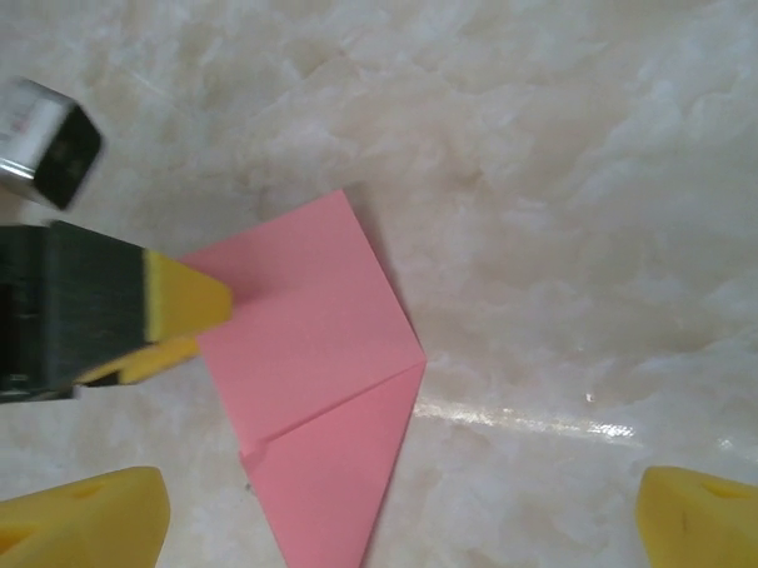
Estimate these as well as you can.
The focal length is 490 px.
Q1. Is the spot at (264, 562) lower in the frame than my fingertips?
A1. yes

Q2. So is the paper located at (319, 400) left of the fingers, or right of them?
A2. left

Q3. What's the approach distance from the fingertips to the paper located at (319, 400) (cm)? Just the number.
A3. 12.4

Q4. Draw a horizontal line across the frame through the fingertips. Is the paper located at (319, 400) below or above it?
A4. above

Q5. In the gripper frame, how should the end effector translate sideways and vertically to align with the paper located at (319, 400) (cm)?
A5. left: 3.9 and down: 7.1

